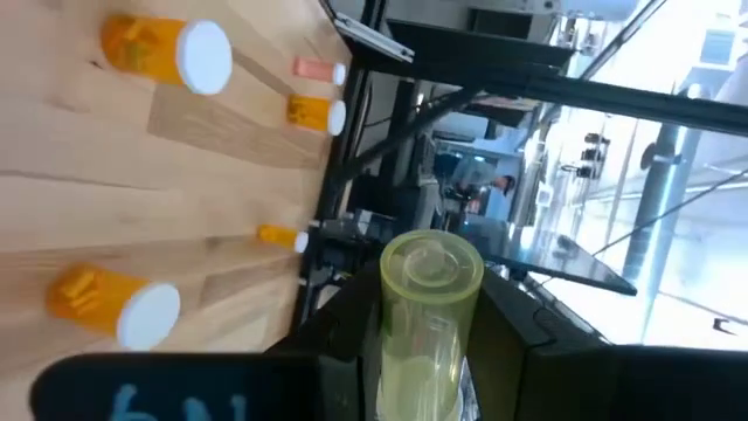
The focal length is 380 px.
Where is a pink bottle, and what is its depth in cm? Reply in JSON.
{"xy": [329, 71], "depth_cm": 48.4}
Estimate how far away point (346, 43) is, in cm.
64.5
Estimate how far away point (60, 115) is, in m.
0.224
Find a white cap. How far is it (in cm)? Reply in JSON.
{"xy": [203, 46], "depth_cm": 23.5}
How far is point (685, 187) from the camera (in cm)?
284.2
